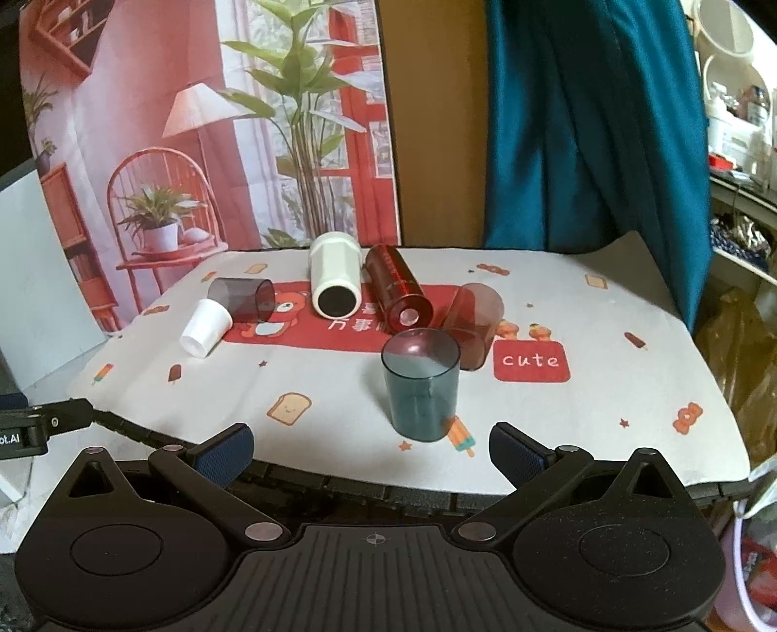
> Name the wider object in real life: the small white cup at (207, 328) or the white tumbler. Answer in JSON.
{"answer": "white tumbler"}
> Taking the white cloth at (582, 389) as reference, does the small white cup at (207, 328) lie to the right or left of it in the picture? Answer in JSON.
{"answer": "left"}
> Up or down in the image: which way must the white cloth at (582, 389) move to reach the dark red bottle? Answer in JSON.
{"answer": "up"}
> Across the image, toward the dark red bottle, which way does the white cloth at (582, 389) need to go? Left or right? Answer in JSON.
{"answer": "left"}
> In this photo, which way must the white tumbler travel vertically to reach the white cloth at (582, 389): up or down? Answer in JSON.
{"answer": "down"}
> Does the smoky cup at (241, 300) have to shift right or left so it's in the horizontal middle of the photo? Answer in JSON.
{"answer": "right"}
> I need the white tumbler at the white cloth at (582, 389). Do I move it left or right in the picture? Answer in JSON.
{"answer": "right"}
